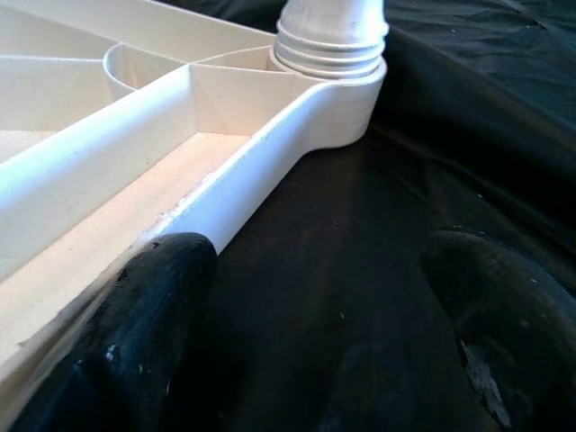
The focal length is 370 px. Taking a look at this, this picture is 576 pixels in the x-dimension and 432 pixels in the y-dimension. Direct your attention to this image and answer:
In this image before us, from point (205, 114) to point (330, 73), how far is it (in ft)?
0.25

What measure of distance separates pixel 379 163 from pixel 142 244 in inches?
6.39

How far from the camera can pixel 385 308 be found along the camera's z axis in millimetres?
139

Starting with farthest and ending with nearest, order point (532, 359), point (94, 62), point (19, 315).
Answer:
1. point (94, 62)
2. point (19, 315)
3. point (532, 359)

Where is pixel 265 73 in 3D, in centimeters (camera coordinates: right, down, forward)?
(-1.3, -7.3, 19.2)

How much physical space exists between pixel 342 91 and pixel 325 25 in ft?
0.11

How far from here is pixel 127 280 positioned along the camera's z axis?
0.07 m

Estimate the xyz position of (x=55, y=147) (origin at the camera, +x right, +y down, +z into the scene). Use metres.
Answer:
(-0.093, -0.025, 0.143)

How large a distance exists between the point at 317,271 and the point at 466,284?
0.08 meters

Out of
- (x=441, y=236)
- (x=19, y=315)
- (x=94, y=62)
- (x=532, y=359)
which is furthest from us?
(x=94, y=62)

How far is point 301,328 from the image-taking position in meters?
0.13

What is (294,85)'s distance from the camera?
0.629 ft

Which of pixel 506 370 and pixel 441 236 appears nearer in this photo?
pixel 506 370

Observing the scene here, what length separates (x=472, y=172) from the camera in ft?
0.67

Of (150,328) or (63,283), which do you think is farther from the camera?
(63,283)

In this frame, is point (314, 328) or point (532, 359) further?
point (314, 328)

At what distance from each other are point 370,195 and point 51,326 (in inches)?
6.12

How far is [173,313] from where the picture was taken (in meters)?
0.07

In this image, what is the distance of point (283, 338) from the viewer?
0.418 ft

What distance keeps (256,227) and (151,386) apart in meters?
0.11

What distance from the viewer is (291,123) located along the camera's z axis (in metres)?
0.15

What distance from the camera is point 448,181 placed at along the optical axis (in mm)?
202

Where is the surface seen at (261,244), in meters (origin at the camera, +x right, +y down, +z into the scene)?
(-0.012, 0.015, 0.162)
